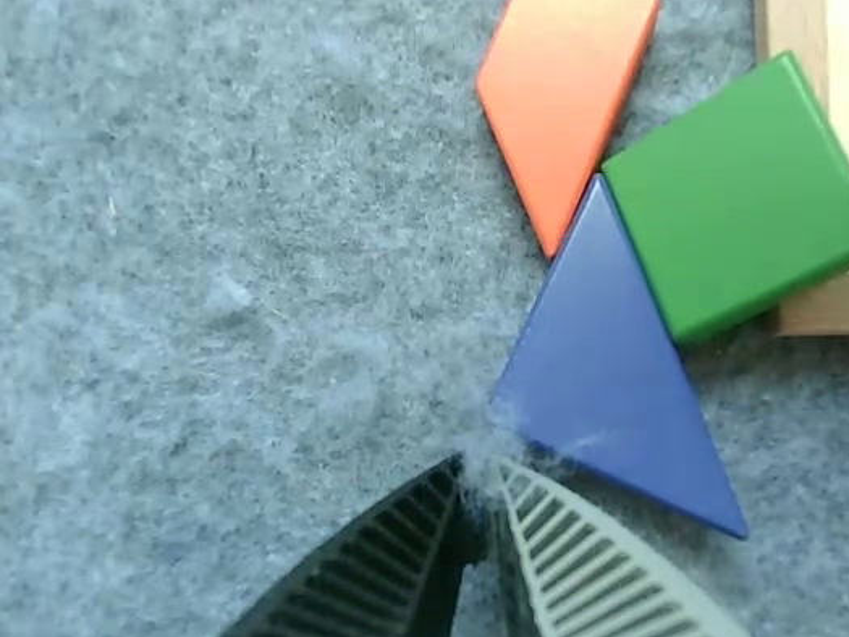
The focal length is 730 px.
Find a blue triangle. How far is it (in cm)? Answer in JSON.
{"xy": [623, 393], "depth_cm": 12.0}
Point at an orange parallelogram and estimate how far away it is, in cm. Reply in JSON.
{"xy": [568, 68], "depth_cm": 12.6}
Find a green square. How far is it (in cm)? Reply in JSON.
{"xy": [734, 199], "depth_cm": 11.6}
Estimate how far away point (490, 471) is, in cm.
12.6
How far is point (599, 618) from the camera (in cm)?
8.7
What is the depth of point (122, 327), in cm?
13.9
